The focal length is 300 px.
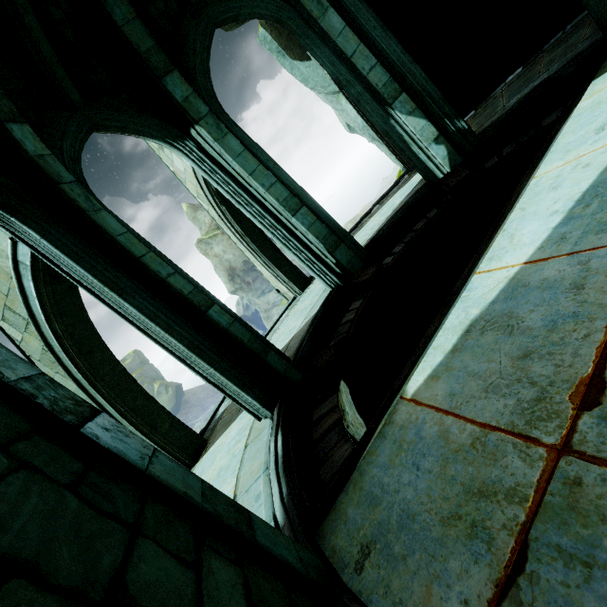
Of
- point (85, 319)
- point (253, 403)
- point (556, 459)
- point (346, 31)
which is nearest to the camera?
point (556, 459)

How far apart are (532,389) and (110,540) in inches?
93.6

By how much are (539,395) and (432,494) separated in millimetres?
924

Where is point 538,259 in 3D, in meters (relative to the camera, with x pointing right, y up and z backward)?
(2.11, 0.40, -2.73)

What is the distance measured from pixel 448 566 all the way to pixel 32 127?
286 inches

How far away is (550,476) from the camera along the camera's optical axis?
1568mm

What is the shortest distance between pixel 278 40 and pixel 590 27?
24.4 ft

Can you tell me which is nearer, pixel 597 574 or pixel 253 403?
pixel 597 574

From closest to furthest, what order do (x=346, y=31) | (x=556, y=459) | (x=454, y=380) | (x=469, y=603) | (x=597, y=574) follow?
(x=597, y=574) < (x=469, y=603) < (x=556, y=459) < (x=454, y=380) < (x=346, y=31)

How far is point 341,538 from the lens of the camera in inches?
91.1

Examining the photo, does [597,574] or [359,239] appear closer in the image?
[597,574]

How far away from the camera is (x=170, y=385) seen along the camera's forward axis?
214 feet

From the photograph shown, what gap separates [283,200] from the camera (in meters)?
6.61

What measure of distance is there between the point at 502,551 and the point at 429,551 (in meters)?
0.42

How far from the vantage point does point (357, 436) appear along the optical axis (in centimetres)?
366

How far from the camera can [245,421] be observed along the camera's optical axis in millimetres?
5809

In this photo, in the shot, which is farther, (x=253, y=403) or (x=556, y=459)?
(x=253, y=403)

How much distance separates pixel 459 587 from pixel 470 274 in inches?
122

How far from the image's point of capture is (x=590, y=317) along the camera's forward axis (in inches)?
78.1

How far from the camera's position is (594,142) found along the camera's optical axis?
329 centimetres

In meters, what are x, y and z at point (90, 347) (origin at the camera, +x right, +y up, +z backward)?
(-3.97, -0.82, -5.66)

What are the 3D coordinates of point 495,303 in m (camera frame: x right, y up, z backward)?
(1.75, 0.00, -2.77)

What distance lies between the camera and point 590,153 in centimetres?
321
